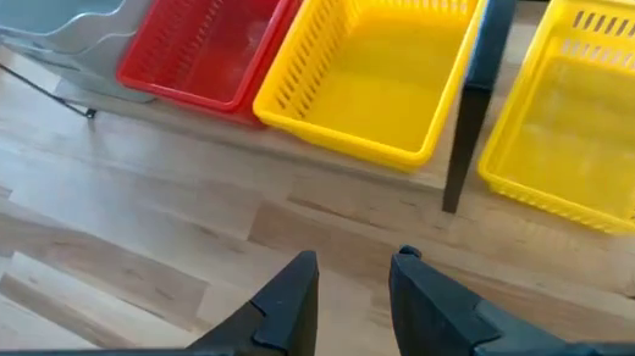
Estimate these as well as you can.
To reach the red basket located at (x=204, y=46), does the yellow basket located at (x=592, y=155) need to go left or right, judging by the image?
Answer:
left
Should the gripper be moved down or up in the picture so that it moves away from the red basket located at (x=204, y=46)?
Answer:
down
As seen in the frame, should the red basket located at (x=204, y=46) be carried up or down to reach the yellow basket located at (x=592, y=155)?
Answer:
down
